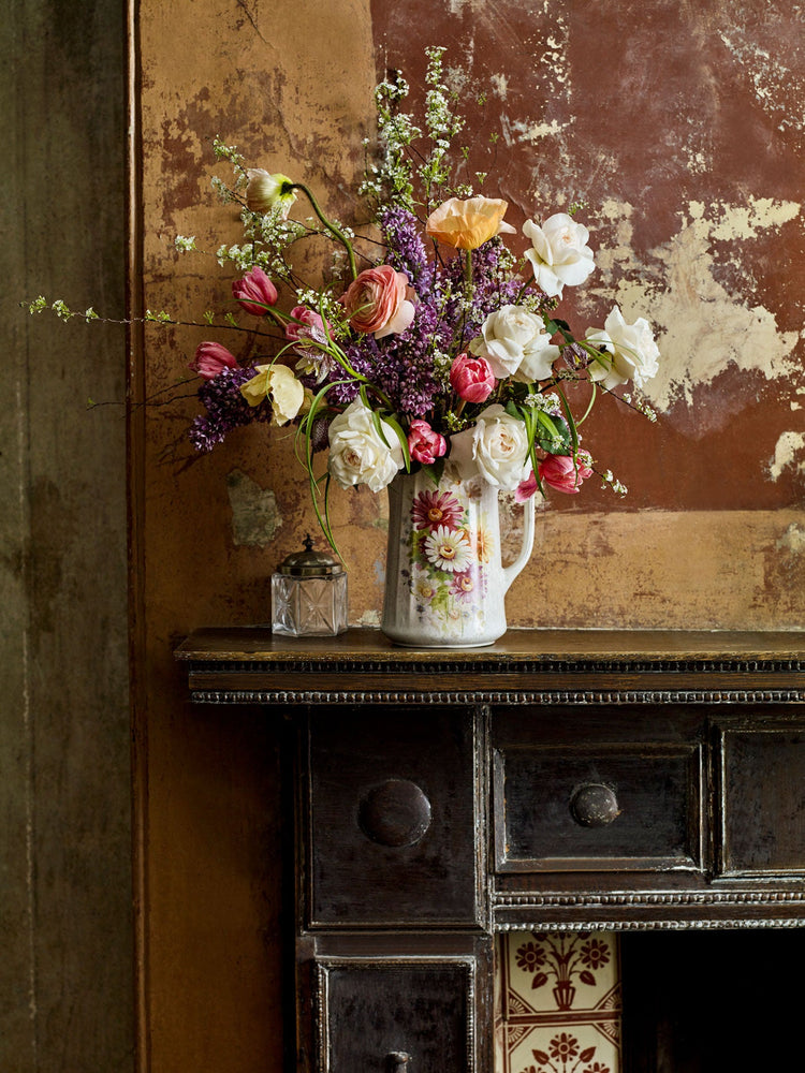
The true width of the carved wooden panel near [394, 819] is 0.22 m.
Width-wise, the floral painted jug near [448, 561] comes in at 0.18 m.
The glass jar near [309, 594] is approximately 0.10 m in width.
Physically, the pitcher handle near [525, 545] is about 0.13 m in length.
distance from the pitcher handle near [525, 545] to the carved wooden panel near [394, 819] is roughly 0.40 m
